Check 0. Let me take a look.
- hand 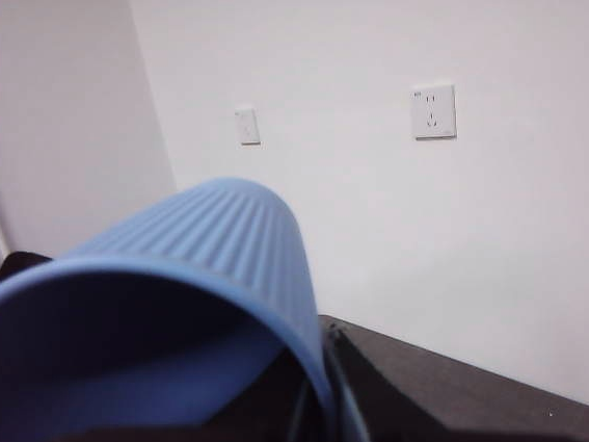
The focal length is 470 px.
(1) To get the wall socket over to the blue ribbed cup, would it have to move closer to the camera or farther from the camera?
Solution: Closer
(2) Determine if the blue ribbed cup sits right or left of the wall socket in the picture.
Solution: Left
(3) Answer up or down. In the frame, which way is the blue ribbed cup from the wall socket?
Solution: Down
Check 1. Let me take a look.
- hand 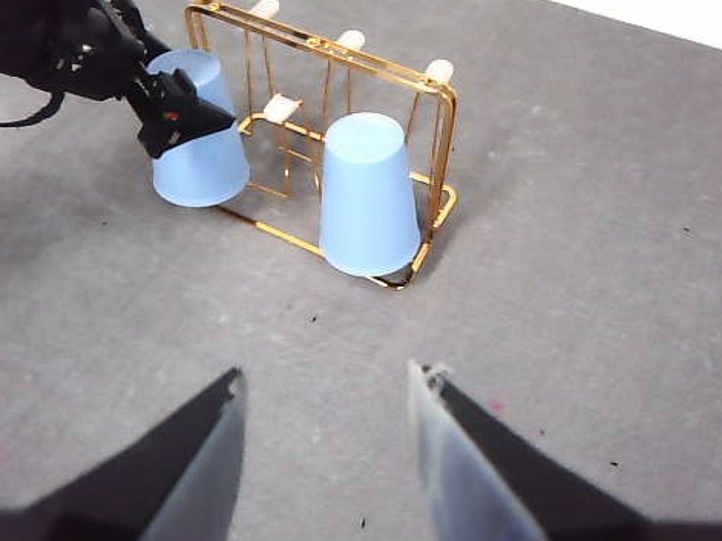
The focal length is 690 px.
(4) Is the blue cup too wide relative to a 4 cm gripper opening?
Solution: Yes
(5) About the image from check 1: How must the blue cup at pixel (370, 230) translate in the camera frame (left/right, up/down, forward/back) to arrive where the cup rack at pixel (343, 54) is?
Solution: Left 1.9 cm, up 13.6 cm and forward 2.3 cm
